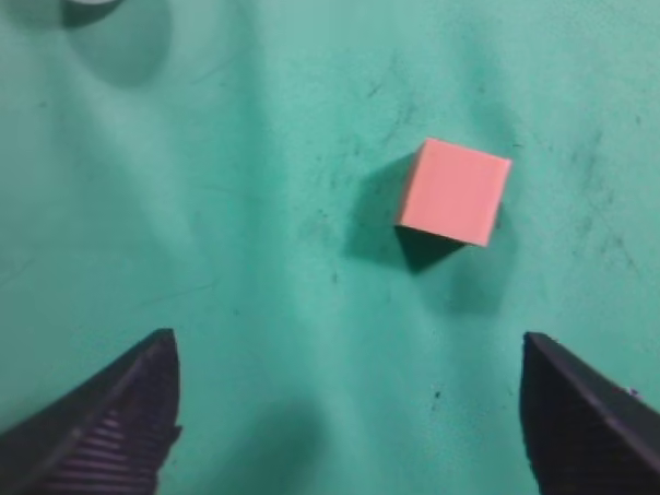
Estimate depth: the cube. 180 millimetres or so.
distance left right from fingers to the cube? 38 millimetres to the right, approximately.
